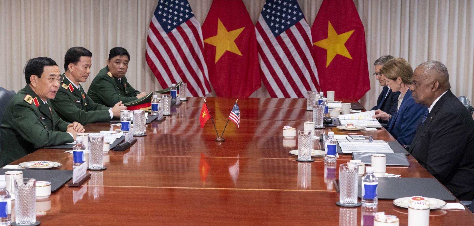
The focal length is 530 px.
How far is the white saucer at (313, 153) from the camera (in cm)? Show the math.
Edge pixels: (289, 152), (325, 153)
Actual span: about 20.2 cm
Span in the image = sqrt((325 - 289)^2 + (153 - 152)^2) = 36 px
Depth = focal length * actual span / span in the image = 530 * 20.2 / 36 = 297.4 cm
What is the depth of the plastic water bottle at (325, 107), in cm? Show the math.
Edge pixels: (323, 98), (328, 113)
Actual span: about 15.3 cm
Span in the image = sqrt((328 - 323)^2 + (113 - 98)^2) = 16 px
Depth = focal length * actual span / span in the image = 530 * 15.3 / 16 = 506.8 cm
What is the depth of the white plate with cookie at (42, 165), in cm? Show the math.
Edge pixels: (18, 164), (61, 164)
Actual span: about 20.8 cm
Span in the image = 61 - 18 = 43 px
Depth = focal length * actual span / span in the image = 530 * 20.8 / 43 = 256.4 cm
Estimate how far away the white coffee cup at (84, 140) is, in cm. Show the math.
Edge pixels: (86, 132), (86, 151)
Actual span: about 10.6 cm
Span in the image = 151 - 132 = 19 px
Depth = focal length * actual span / span in the image = 530 * 10.6 / 19 = 295.7 cm
